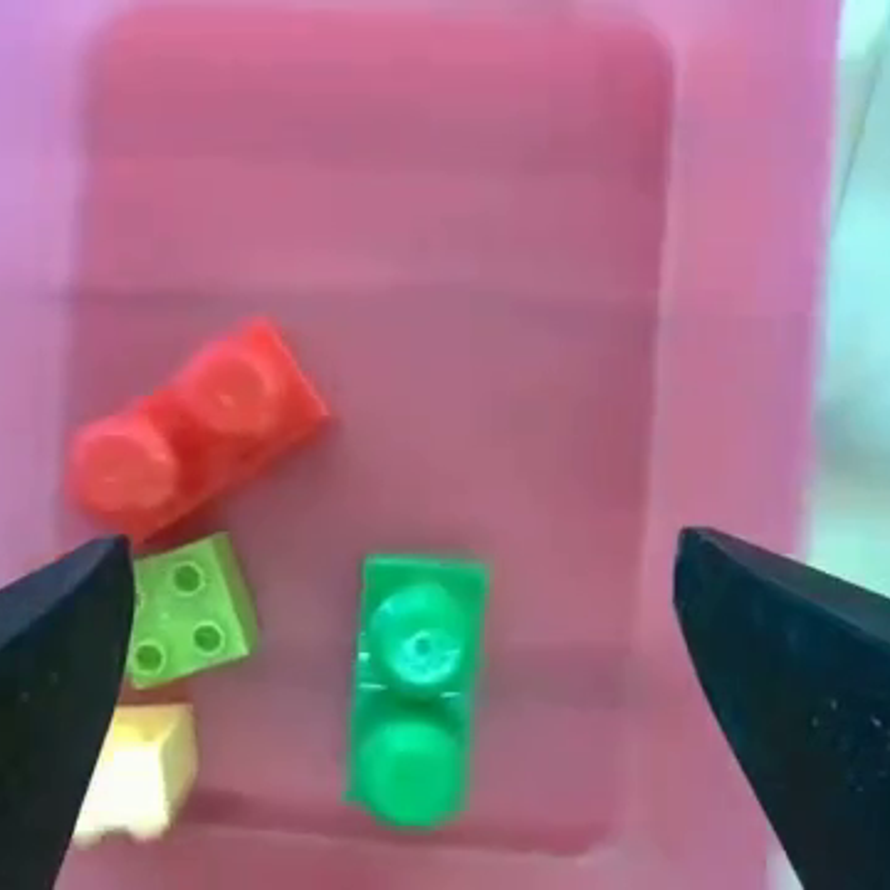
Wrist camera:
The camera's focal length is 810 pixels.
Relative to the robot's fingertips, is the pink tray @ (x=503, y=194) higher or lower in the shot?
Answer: In the shot, the pink tray @ (x=503, y=194) appears higher than the robot's fingertips.
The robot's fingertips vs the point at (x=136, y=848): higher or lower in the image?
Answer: The robot's fingertips are higher in the image.
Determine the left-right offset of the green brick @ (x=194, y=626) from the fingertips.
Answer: Close to 2.0 in to the left.
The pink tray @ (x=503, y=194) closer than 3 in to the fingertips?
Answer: No
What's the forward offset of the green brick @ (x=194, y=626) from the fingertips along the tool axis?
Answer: That'd be 3.2 in.
